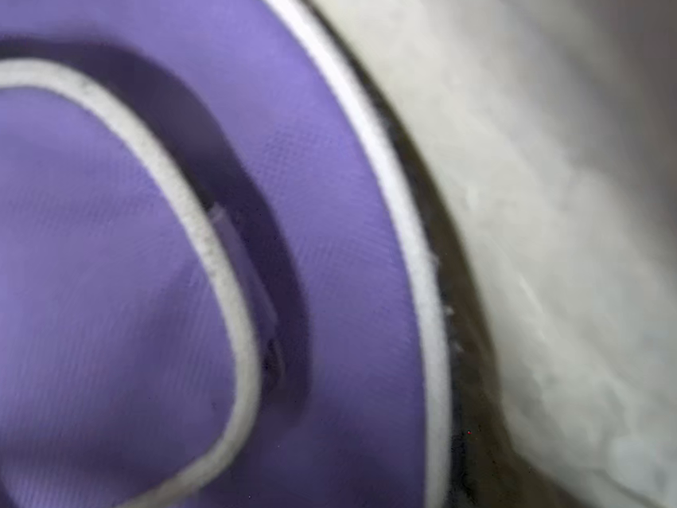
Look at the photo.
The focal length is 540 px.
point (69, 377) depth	9.5 centimetres.
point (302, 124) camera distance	9.5 centimetres.
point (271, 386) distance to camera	10.0 centimetres.
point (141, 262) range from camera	9.4 centimetres.
